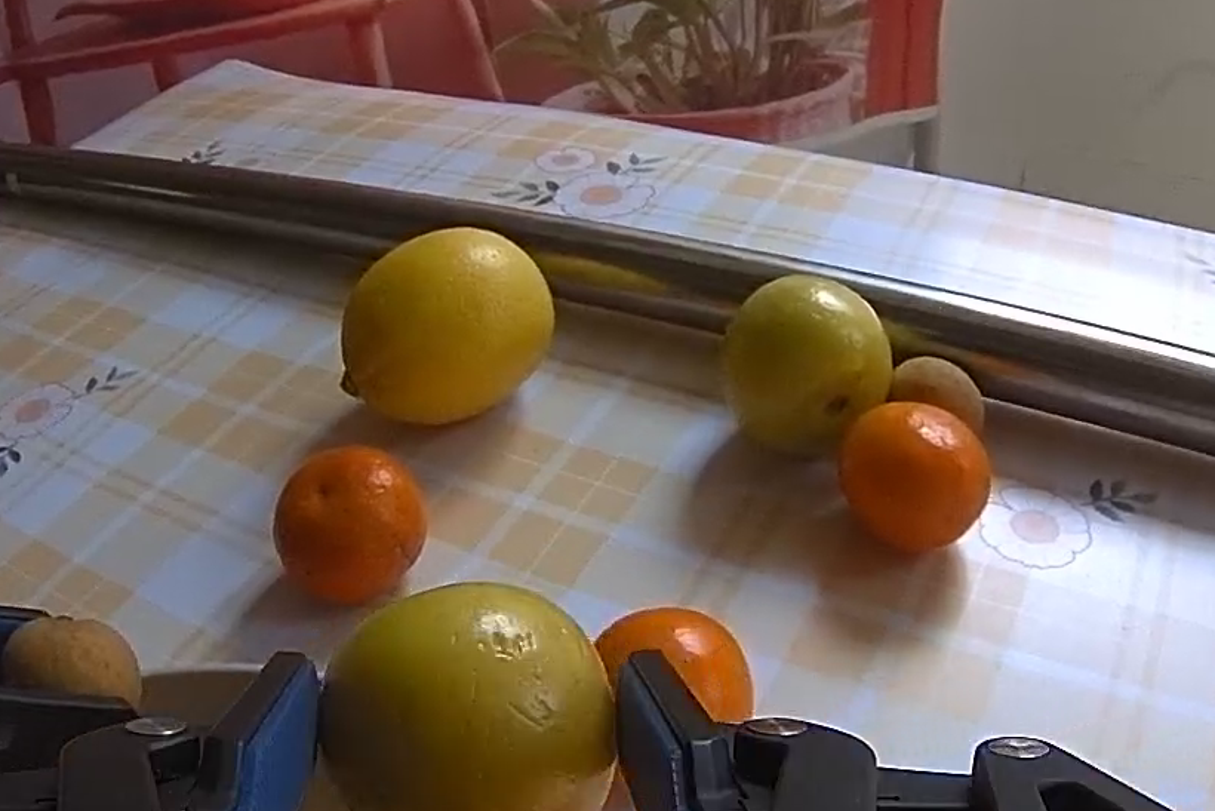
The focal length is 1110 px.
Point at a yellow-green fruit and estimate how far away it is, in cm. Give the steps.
Position in the image: (471, 725)
Opposite edges: (339, 790), (603, 672)
Size in pixels = sqrt((603 - 339)**2 + (790 - 672)**2) = 289 px
True size ~ 3.7 cm
Depth = focal length * true size / size in pixels = 1110 * 3.7 / 289 = 14.2 cm
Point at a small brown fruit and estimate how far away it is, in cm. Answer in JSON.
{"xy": [943, 390], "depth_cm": 27.5}
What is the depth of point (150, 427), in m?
0.35
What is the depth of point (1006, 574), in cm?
25.0
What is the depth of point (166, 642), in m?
0.28
